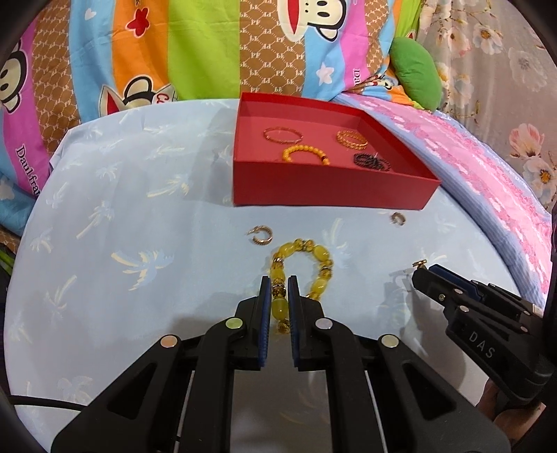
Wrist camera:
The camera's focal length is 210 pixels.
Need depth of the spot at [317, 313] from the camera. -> The camera is 0.086 metres from the spot at [317, 313].
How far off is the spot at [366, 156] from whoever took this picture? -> Depth: 0.288 metres.
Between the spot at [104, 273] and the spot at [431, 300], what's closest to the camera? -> The spot at [104, 273] is the nearer one.
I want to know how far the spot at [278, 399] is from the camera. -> Looks like 0.098 metres.
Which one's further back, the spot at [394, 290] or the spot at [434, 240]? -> It would be the spot at [434, 240].
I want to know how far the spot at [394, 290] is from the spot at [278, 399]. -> 0.126 metres or so.
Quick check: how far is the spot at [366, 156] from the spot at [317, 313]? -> It comes to 0.272 metres.
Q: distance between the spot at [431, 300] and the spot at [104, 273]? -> Somewhere around 0.289 metres.
